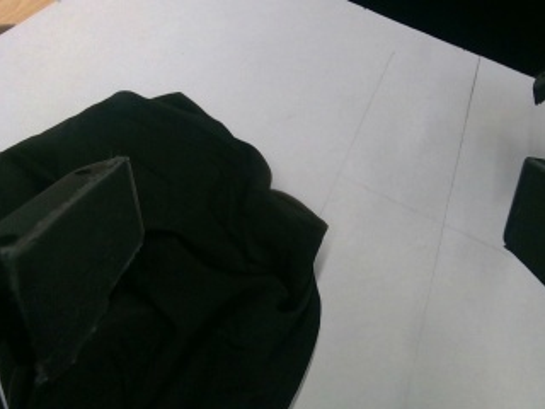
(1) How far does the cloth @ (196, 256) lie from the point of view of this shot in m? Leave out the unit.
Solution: 0.182
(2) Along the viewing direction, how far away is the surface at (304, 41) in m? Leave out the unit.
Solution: 0.380
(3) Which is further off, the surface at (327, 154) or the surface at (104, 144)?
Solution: surface at (327, 154)
